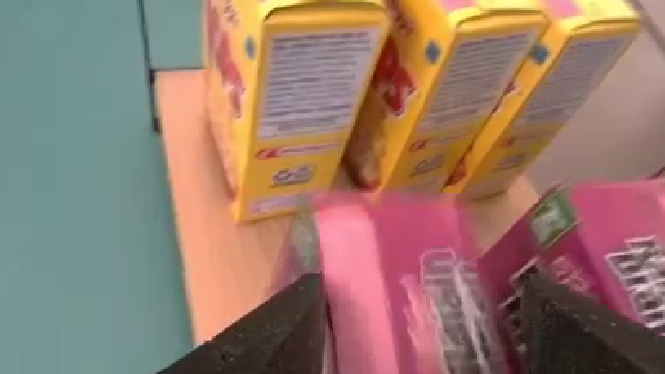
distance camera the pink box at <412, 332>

4.1 inches

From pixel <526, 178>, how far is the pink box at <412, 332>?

8.8 inches

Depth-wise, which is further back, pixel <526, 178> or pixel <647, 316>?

Pixel <526, 178>

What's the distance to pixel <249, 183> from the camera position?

8.7 inches

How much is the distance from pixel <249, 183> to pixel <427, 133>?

3.0 inches

